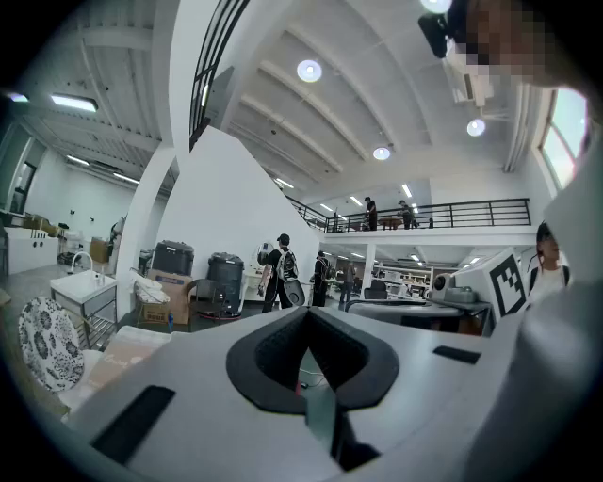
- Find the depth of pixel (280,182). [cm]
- Around 754.8cm
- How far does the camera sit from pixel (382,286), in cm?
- Around 207.8cm
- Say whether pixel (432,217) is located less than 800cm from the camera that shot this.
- Yep
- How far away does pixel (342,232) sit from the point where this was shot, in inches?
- Around 236.8in
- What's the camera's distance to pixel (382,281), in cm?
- Around 209.3cm
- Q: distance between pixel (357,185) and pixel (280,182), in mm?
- Around 4144mm
